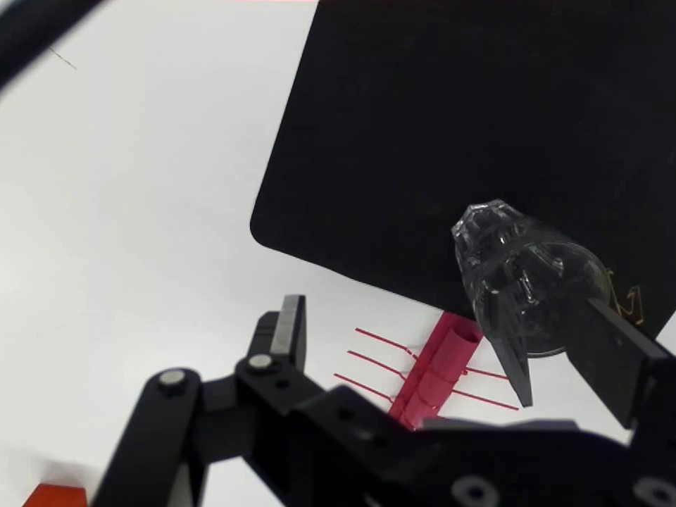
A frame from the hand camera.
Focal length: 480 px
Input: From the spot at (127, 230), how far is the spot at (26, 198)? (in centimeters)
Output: I get 8.3 centimeters.
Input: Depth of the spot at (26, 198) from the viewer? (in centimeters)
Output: That's 39.5 centimeters.
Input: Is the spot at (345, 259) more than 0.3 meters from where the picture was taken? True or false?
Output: True
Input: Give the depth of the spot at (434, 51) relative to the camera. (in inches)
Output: It's roughly 13.6 inches from the lens.
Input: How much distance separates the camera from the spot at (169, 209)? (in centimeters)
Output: The camera is 39.6 centimeters from the spot at (169, 209).
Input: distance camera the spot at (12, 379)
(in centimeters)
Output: It's 46.2 centimeters away.
